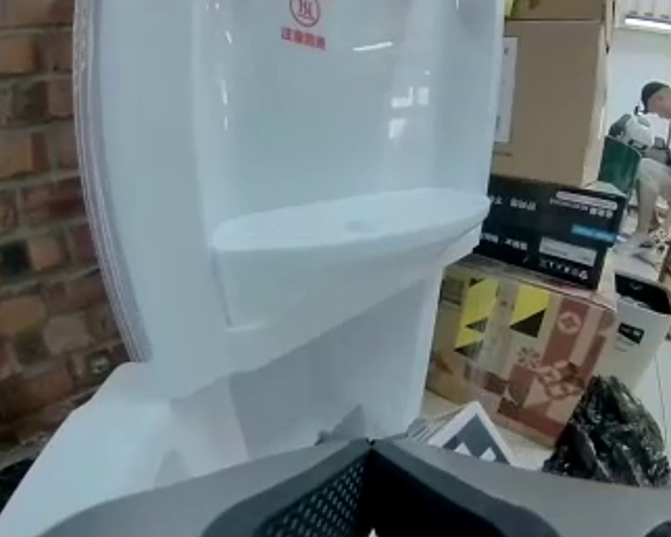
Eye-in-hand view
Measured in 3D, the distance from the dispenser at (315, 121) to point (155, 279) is 11.1 cm.
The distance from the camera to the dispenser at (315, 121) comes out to 15.8 cm.
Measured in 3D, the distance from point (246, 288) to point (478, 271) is 44.9 cm.
